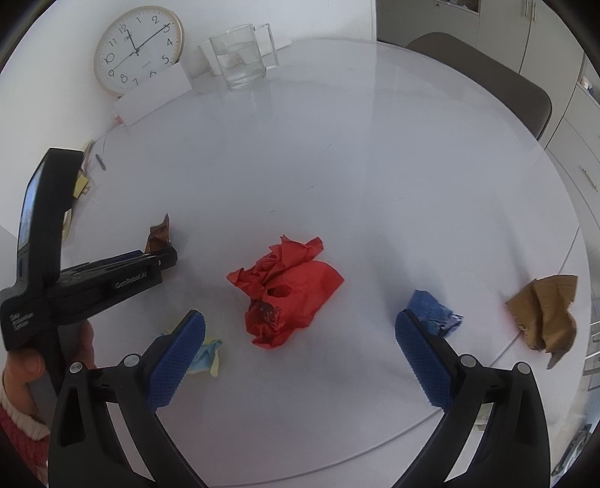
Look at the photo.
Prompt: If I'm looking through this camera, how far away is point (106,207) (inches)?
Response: 10.8 in

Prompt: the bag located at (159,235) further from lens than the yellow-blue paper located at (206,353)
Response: Yes

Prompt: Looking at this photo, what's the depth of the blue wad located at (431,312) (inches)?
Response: 4.8 in

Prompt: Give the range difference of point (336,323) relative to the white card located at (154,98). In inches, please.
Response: -8.4 in

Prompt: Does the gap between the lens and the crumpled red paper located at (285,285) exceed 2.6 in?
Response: Yes

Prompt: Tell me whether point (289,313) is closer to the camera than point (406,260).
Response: Yes

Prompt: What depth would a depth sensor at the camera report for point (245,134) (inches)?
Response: 10.9 in

